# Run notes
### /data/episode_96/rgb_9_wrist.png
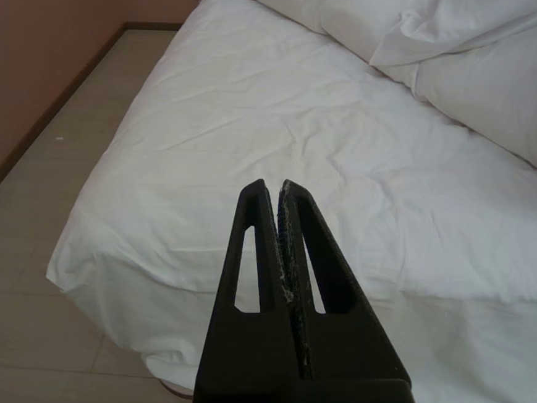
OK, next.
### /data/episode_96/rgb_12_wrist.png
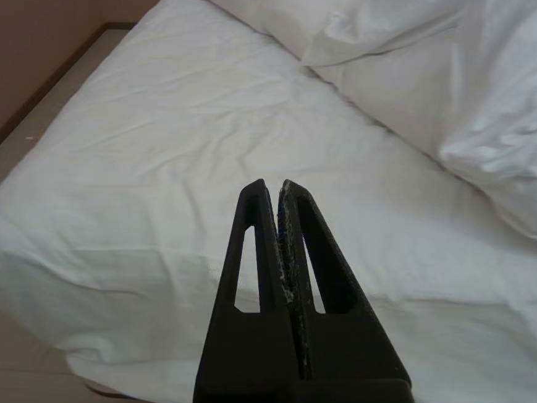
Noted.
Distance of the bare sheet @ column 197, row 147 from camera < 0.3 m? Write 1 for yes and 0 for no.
0

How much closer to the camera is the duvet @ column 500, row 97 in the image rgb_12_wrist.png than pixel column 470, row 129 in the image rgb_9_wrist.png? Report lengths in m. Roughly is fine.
0.25 m

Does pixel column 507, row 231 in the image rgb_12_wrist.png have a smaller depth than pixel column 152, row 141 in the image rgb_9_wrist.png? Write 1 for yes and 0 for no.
1

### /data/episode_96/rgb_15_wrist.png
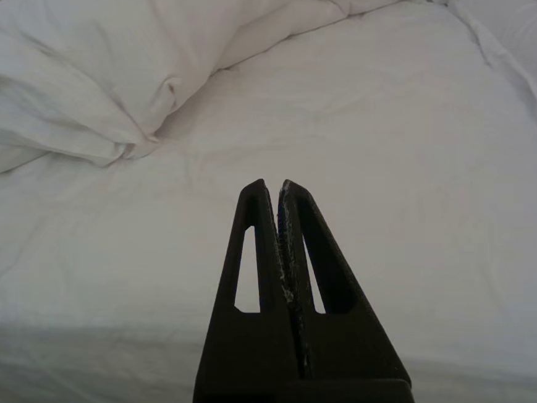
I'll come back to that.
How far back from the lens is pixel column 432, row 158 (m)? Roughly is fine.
0.55 m

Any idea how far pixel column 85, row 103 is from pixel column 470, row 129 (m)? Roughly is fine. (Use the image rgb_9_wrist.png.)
1.61 m

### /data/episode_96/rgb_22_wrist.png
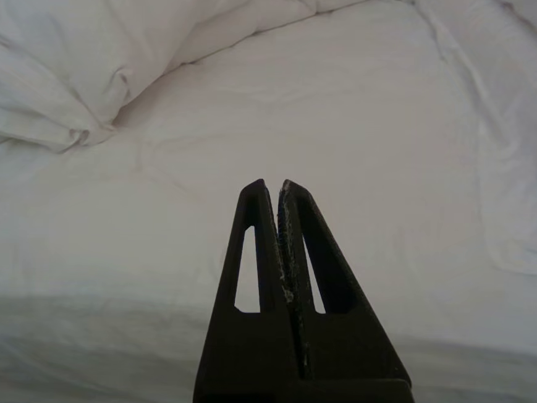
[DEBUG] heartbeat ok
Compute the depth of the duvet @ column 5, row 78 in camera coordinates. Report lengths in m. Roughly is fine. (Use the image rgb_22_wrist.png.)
0.48 m

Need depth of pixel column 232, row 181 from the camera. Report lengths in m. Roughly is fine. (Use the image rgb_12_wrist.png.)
0.50 m

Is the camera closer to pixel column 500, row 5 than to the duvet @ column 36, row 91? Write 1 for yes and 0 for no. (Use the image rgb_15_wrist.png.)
0

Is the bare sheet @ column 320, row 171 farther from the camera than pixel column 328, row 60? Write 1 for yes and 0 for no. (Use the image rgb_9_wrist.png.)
0

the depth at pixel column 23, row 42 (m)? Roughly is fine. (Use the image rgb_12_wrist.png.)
1.61 m

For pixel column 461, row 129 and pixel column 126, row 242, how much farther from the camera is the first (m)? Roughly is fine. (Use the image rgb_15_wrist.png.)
0.17 m

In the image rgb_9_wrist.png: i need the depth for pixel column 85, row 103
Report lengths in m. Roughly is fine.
1.73 m

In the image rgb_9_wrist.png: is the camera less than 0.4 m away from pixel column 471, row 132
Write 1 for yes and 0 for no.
0

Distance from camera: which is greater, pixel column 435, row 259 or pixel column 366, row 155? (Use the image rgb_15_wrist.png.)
pixel column 366, row 155

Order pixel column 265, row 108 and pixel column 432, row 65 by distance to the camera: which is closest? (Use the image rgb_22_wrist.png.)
pixel column 265, row 108

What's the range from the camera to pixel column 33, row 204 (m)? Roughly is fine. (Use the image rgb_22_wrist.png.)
0.47 m

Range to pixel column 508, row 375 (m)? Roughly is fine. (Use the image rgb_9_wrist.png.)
0.51 m

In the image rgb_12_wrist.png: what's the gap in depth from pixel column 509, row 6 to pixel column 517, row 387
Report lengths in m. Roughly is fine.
0.13 m

